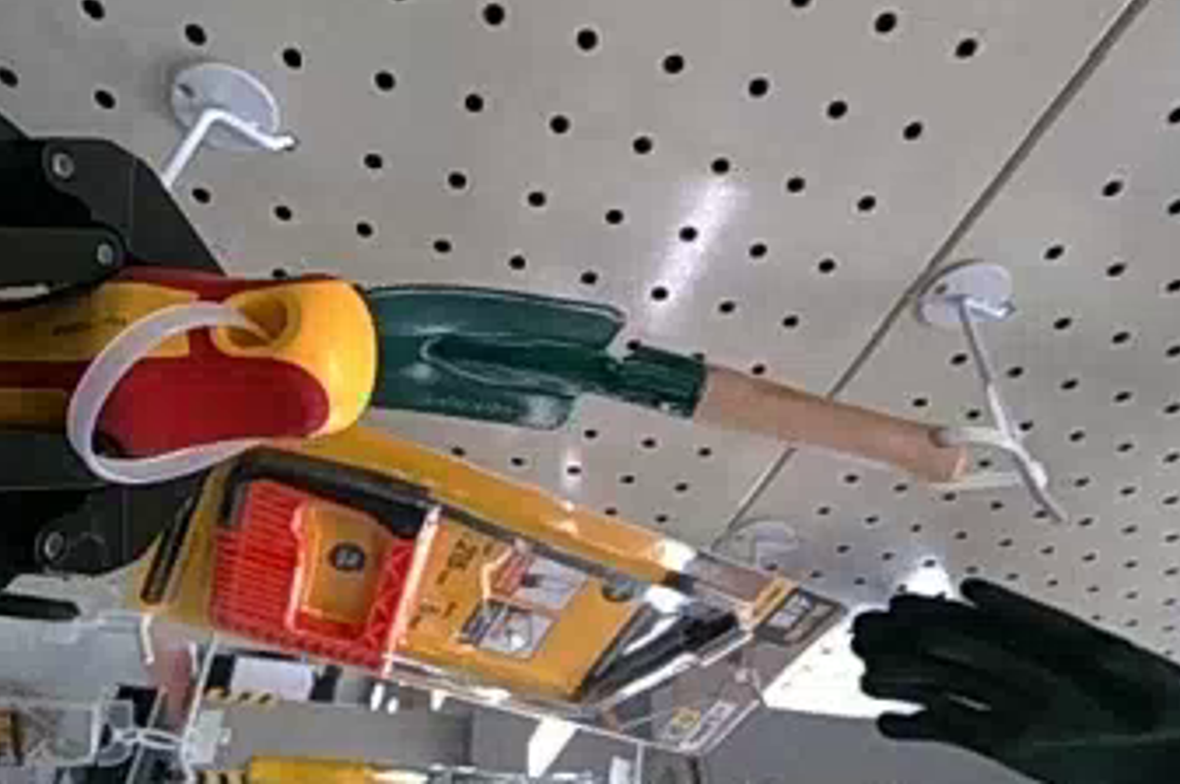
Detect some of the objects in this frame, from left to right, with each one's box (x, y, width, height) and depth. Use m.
- yellow packaged tool: [140, 427, 700, 325]; 0.295 m
- white pegboard hook: [161, 63, 137, 126]; 0.240 m
- green trowel: [364, 284, 602, 199]; 0.207 m
- white pegboard hook: [711, 518, 91, 52]; 0.421 m
- white pegboard hook: [917, 262, 151, 260]; 0.299 m

